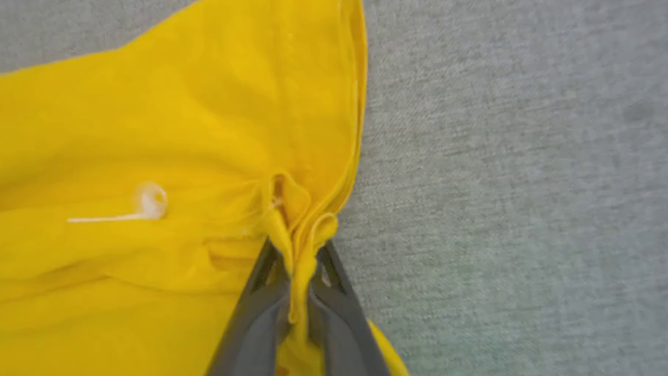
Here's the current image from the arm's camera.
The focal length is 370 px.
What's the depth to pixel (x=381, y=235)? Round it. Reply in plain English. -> Estimated at 0.11 meters.
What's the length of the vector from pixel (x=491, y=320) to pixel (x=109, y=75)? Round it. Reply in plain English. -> I'd say 0.13 meters.
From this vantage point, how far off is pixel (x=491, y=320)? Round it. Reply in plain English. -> The depth is 0.10 meters.
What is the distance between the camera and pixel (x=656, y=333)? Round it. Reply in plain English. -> That's 0.10 meters.
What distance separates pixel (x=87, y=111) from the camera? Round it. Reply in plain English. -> Close to 0.10 meters.
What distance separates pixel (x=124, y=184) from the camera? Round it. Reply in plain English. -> Somewhere near 0.10 meters.
